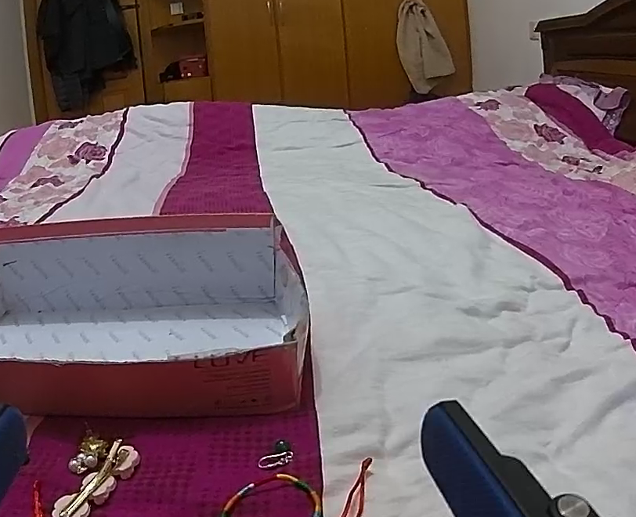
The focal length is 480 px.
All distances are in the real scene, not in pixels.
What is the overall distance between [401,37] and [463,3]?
519mm

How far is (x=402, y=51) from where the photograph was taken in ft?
8.460

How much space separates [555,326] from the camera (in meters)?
0.378

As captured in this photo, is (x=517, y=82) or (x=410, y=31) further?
(x=410, y=31)

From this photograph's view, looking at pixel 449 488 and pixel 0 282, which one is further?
pixel 0 282

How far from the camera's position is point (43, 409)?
10.03 inches

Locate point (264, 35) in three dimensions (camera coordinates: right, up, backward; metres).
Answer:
(-0.260, 1.268, -2.520)

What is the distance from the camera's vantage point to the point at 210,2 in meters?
2.412

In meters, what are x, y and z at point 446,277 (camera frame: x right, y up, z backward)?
(0.127, -0.018, -0.462)

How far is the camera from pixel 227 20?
2463 millimetres

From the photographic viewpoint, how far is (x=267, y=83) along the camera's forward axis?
262.0 centimetres

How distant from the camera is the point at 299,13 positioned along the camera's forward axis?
8.204 ft

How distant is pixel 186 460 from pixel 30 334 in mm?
213

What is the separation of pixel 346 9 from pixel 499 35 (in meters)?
0.883

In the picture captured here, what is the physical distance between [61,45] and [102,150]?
224.7cm

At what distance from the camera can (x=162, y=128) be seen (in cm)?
126.7

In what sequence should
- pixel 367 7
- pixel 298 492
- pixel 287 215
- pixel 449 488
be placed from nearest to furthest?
pixel 449 488, pixel 298 492, pixel 287 215, pixel 367 7
